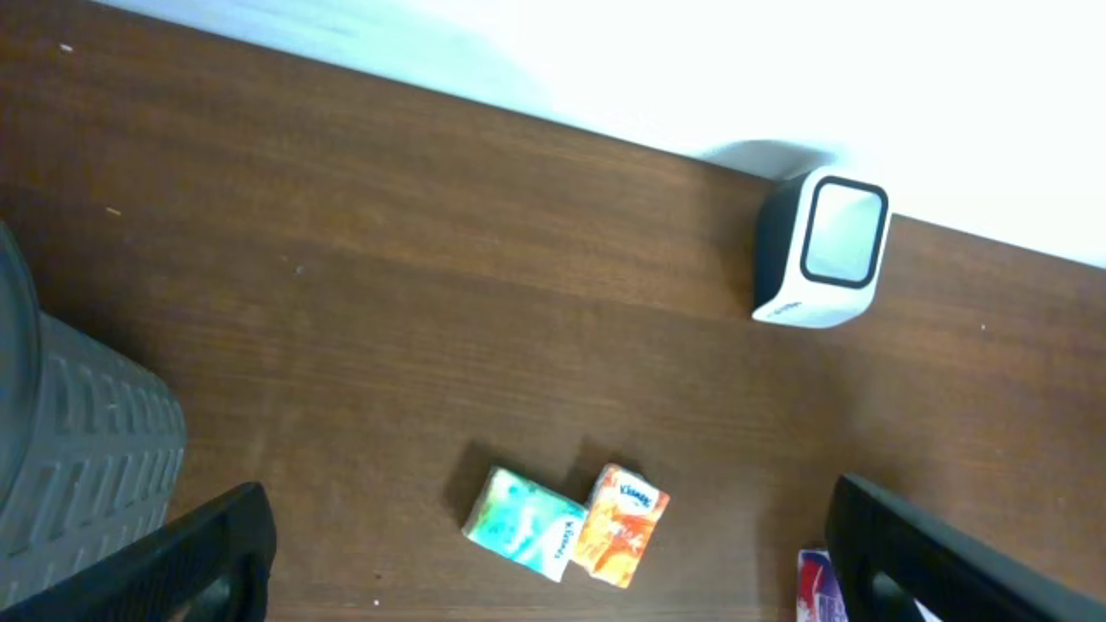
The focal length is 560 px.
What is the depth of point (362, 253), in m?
0.43
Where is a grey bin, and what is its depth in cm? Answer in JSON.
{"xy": [90, 412], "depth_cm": 22.1}
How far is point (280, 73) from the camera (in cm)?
43.9
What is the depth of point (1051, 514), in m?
0.56
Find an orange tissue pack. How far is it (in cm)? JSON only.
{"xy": [628, 501], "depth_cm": 41.6}
